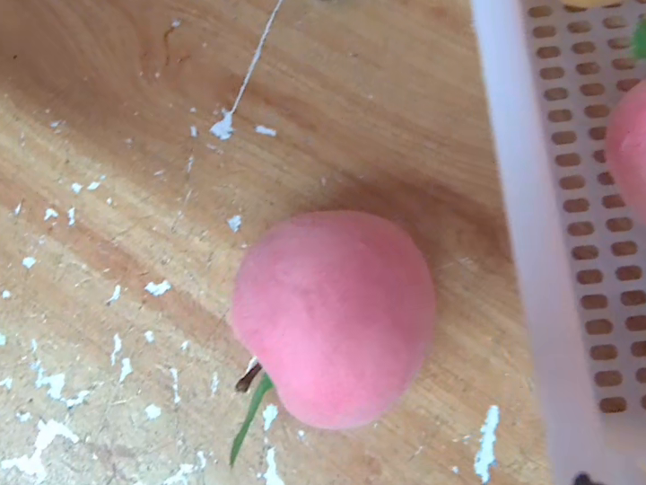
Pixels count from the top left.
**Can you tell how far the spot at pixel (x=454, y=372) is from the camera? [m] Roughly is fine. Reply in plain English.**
Relative to the camera, the spot at pixel (x=454, y=372) sits at a depth of 0.27 m.

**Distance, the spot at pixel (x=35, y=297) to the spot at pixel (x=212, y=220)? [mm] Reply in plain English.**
In the real scene, the spot at pixel (x=35, y=297) and the spot at pixel (x=212, y=220) are separated by 90 mm, point to point.

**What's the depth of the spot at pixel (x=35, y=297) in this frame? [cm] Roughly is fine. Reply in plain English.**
From the viewpoint of this photo, the spot at pixel (x=35, y=297) is 28 cm away.

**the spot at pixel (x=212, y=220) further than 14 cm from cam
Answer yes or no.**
Yes.

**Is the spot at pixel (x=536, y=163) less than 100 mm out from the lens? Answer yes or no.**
No.

